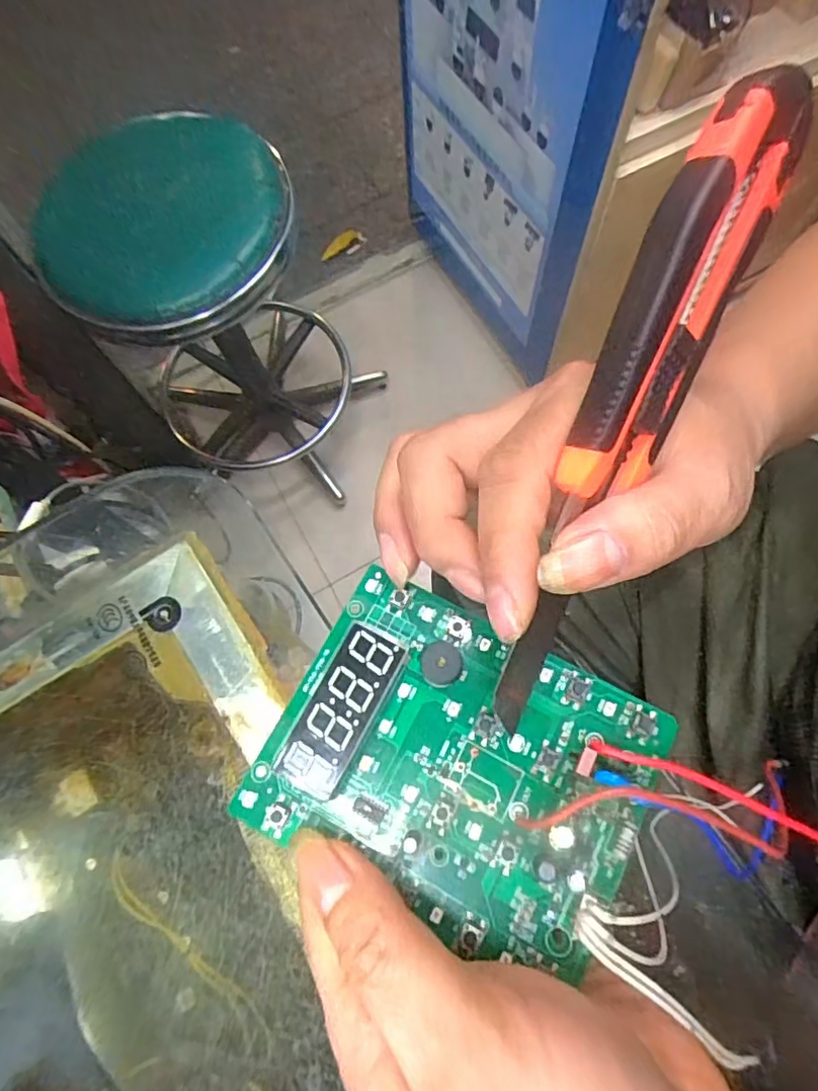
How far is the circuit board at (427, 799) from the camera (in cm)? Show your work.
Edge pixels: (290, 698), (626, 868)
Actual span ≈ 11.4 cm
Apparent span = √((626 − 290)² + (868 − 698)²) = 377 px
Focal length ≈ 590 px
Distance from the camera = focal length × actual span ÷ apparent span = 590 × 11.4 ÷ 377 = 17.8 cm
